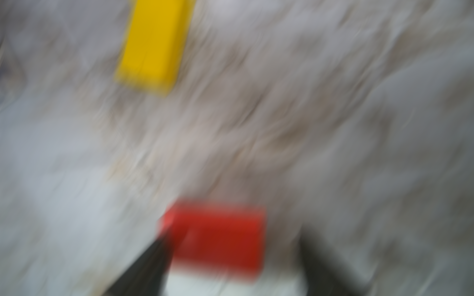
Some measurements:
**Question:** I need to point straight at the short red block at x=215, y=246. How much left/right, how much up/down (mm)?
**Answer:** left by 11 mm / down by 0 mm

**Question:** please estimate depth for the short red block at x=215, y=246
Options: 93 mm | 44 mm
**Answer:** 93 mm

